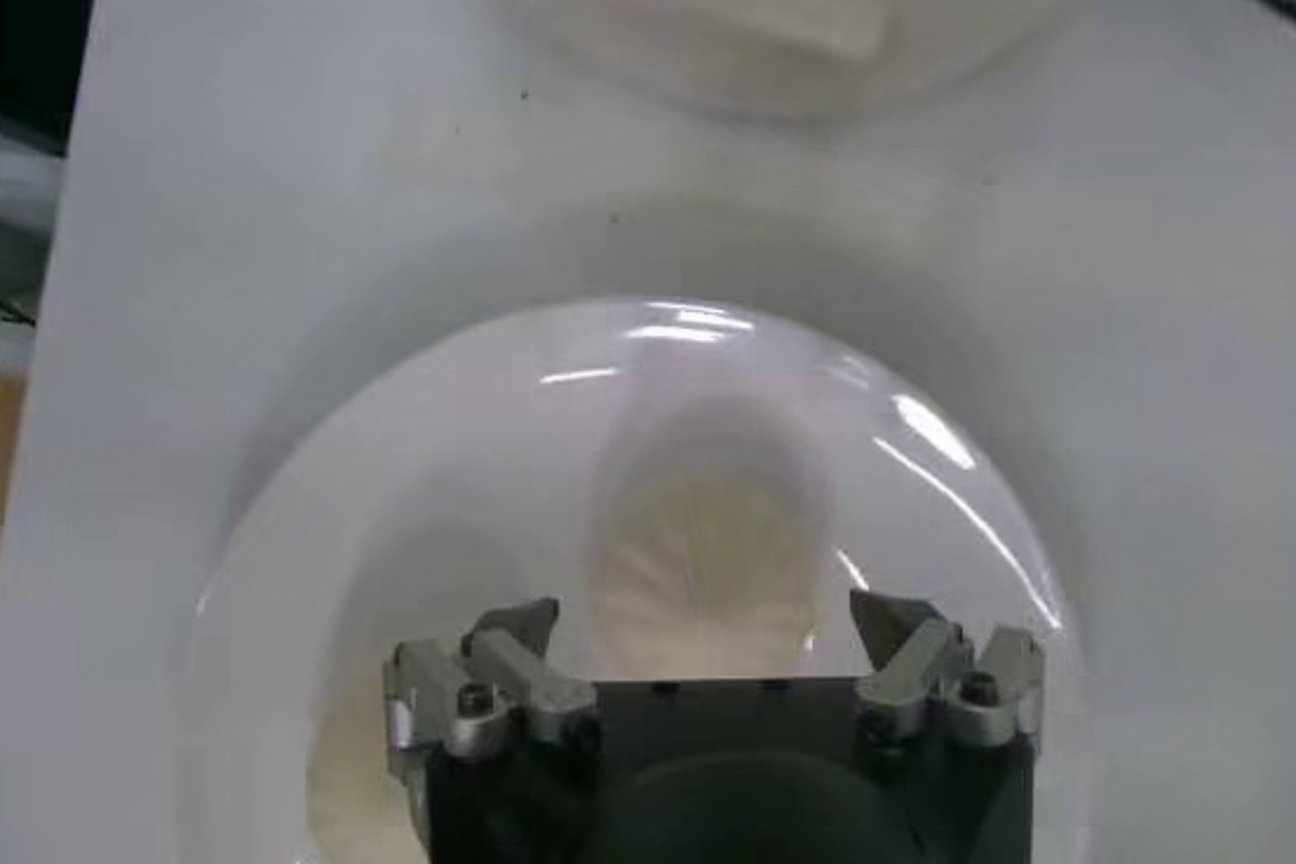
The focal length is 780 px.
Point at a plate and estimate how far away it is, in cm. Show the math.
Position in the image: (484, 487)
Endpoints: (211, 581), (1054, 579)
Size in the image = sqrt((1054 - 211)^2 + (581 - 579)^2) = 843 px
Real size ≈ 29.3 cm
Depth = focal length * real size / size in the image = 780 * 29.3 / 843 = 27.1 cm
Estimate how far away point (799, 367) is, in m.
0.280
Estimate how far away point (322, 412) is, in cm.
29.0
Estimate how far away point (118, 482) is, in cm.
28.4
